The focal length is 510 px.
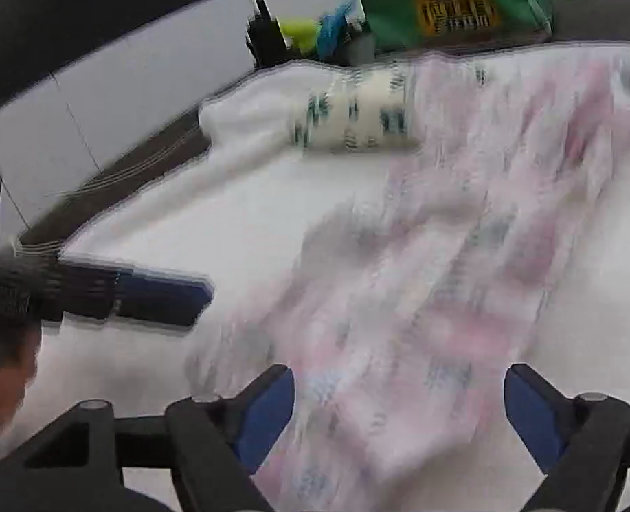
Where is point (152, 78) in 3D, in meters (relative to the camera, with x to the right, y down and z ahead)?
(-0.760, -0.788, 2.160)

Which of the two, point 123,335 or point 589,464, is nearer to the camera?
point 589,464

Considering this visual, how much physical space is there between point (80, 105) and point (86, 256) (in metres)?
1.710

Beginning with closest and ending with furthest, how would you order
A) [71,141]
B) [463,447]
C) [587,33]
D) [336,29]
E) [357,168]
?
[463,447], [357,168], [587,33], [336,29], [71,141]

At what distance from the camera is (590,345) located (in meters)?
0.206

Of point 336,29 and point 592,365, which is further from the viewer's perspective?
point 336,29

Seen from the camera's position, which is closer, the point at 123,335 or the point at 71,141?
the point at 123,335

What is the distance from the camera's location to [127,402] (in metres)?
0.301

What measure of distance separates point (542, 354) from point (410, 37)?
641 mm

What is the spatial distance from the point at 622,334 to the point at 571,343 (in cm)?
2.5

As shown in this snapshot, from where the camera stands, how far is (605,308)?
219 mm

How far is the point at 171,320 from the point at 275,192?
8.38 inches

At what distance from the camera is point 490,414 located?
17.3 cm

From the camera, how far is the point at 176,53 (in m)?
2.231

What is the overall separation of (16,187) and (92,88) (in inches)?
20.43

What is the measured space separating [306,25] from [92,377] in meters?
0.845

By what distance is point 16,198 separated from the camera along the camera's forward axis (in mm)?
1775

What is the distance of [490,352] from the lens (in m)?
0.186

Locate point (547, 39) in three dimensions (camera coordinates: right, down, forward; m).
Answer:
(0.310, -0.302, 0.611)

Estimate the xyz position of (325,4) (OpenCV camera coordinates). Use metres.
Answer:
(0.021, -1.447, 2.726)

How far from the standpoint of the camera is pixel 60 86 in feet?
6.043

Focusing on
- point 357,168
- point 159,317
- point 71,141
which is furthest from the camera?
point 71,141

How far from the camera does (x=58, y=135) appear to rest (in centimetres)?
187.3
